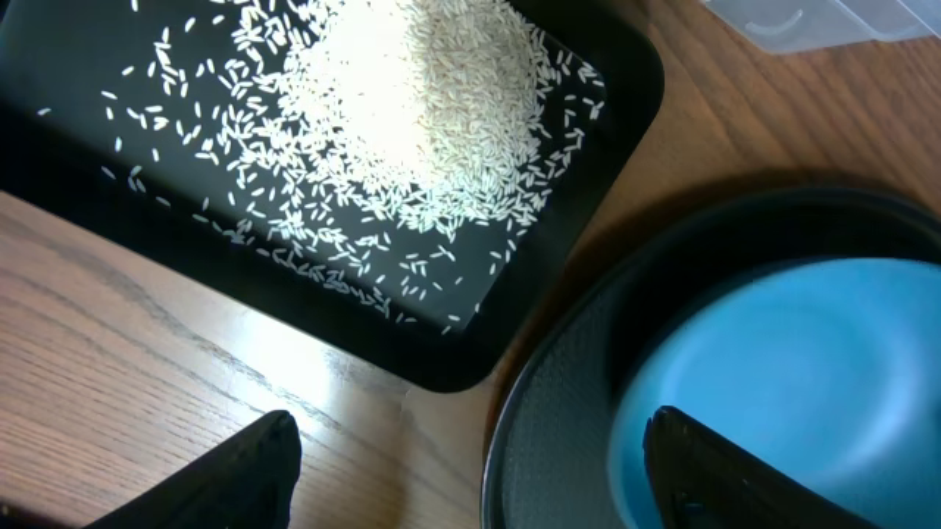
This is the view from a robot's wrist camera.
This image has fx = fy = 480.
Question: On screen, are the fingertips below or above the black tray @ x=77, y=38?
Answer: below

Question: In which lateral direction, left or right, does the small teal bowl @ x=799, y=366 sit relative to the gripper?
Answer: right

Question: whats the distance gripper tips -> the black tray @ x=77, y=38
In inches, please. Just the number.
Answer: 9.6

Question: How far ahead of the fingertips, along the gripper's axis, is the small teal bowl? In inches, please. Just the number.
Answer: 6.7

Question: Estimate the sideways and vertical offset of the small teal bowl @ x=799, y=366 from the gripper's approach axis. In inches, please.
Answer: right: 8.1; down: 4.6

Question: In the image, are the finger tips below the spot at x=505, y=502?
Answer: no

